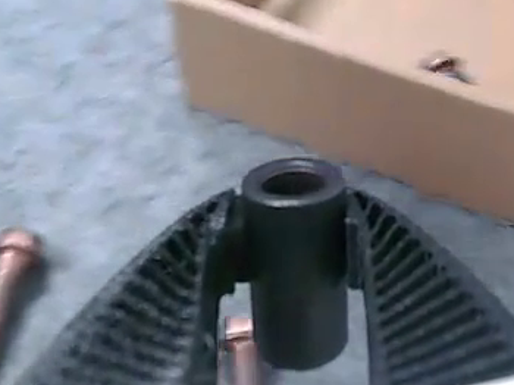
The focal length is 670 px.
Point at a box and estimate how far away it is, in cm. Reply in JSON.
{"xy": [357, 108], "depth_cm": 25.3}
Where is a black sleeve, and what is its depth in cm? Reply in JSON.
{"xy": [295, 262], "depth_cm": 12.3}
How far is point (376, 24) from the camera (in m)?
0.32
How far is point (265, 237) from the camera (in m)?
0.12
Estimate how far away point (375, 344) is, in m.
0.09
